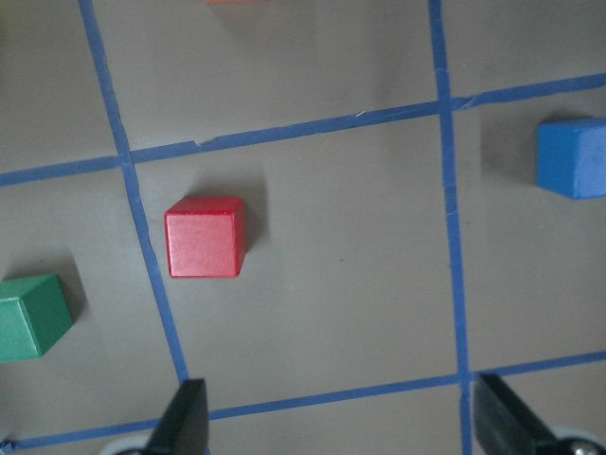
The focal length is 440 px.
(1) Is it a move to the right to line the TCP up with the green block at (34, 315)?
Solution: No.
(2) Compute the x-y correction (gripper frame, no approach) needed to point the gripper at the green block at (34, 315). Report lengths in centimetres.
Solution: Left 21.4 centimetres, down 2.6 centimetres.
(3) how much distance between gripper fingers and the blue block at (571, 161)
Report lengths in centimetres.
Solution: 24.2 centimetres.
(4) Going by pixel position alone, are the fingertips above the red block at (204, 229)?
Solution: No.
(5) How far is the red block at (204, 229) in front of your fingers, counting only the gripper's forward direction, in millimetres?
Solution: 144 millimetres.
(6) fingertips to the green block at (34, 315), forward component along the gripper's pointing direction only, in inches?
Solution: 6.5 inches.
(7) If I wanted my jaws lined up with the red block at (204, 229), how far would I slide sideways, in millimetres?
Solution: Left 80 millimetres.
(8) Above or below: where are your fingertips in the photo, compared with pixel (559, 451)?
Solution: Above.
